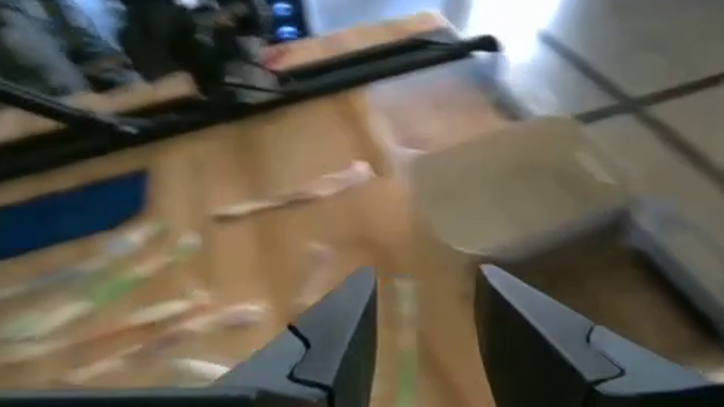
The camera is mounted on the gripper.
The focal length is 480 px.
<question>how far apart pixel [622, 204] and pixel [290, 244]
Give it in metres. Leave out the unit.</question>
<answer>0.334</answer>
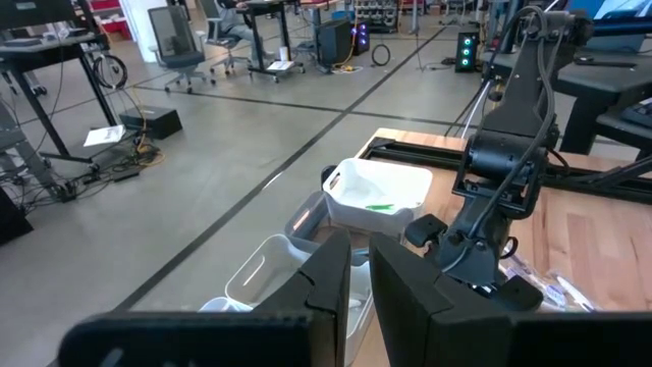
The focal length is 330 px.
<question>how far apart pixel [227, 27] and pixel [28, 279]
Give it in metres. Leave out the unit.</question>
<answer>3.068</answer>
